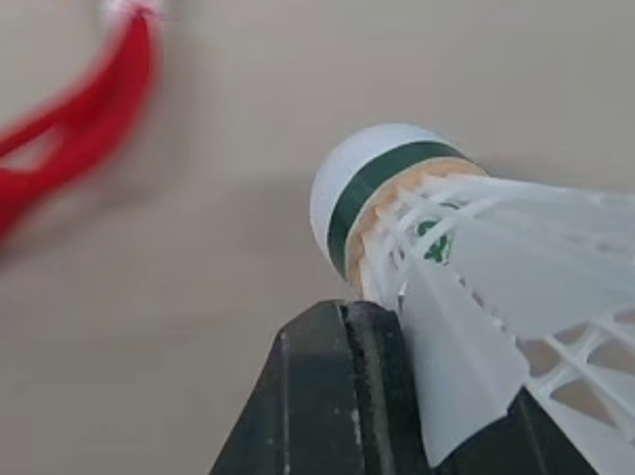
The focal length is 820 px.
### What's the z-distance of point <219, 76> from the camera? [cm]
about 18.9 cm

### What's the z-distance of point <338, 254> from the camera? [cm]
about 12.2 cm

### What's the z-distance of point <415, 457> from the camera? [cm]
about 6.5 cm

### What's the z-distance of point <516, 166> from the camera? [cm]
about 15.6 cm

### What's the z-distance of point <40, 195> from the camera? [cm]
about 16.4 cm

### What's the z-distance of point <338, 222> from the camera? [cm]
about 12.1 cm

